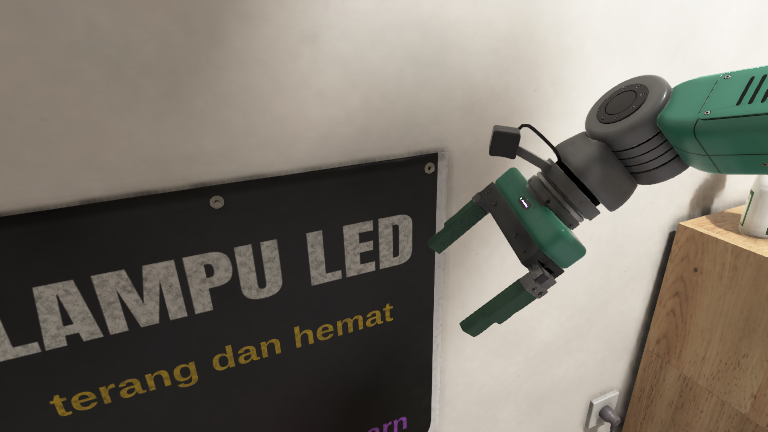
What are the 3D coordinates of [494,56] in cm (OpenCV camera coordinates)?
(15.0, -21.7, 59.8)

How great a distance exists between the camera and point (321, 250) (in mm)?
593

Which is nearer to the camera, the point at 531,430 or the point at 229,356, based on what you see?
the point at 229,356

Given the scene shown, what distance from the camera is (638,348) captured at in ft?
3.415

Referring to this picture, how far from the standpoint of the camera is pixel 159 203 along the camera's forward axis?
48.8 cm

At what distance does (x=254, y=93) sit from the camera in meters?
0.491

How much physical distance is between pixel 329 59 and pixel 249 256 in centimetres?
26.0

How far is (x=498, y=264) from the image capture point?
747mm

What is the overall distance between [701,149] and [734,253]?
0.646m

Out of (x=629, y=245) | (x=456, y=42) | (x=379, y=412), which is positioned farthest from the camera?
(x=629, y=245)

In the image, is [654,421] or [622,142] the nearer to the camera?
[622,142]

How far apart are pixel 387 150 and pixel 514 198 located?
8.21 inches

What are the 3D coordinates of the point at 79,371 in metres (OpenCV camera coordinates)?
(-0.360, 0.184, 0.520)

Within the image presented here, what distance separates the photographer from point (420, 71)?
1.844 feet

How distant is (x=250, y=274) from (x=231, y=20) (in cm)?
29.9

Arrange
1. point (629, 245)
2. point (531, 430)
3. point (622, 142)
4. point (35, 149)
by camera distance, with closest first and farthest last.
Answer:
point (622, 142) < point (35, 149) < point (629, 245) < point (531, 430)

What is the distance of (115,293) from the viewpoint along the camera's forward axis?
0.504 meters

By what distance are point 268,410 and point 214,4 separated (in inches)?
21.47

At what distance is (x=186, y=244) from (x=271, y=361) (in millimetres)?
216

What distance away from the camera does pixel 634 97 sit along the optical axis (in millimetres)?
369

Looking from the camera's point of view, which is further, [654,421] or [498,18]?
[654,421]

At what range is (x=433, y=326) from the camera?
73.0 cm

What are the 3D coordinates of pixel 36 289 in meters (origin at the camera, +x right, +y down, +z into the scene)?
(-0.372, 0.079, 0.470)
